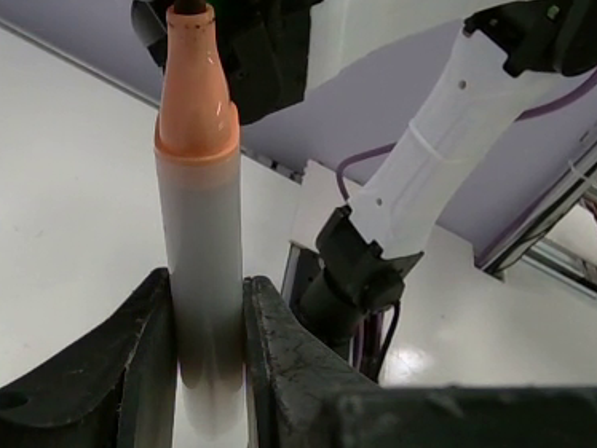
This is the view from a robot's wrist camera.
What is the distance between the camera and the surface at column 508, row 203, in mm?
roughly 868 mm

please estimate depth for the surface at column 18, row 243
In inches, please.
roughly 20.9 in

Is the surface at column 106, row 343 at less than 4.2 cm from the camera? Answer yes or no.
no

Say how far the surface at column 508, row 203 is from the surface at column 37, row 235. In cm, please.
roughly 60.9 cm

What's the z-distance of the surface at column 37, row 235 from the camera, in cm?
roughly 54.8 cm

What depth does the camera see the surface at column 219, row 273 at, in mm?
roughly 119 mm

